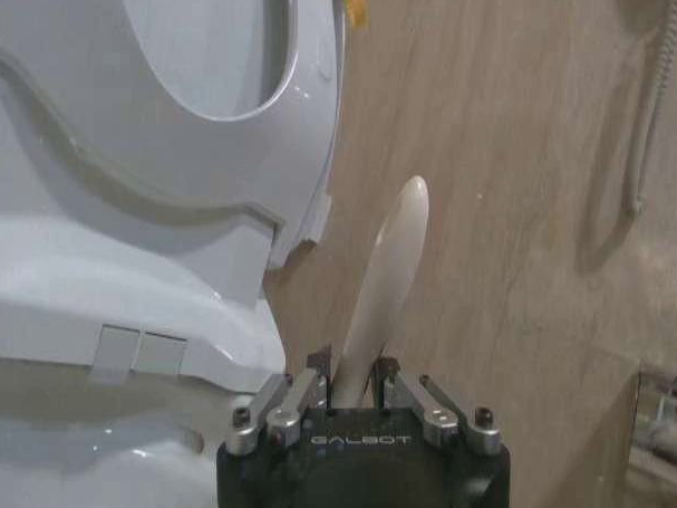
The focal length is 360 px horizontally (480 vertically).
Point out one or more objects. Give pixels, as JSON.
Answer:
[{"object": "white brush handle", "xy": [385, 283]}]

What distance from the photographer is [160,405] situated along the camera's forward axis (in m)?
0.335

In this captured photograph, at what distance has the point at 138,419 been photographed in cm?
33.3

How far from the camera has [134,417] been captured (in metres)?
0.330

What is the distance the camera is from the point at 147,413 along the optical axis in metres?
0.335
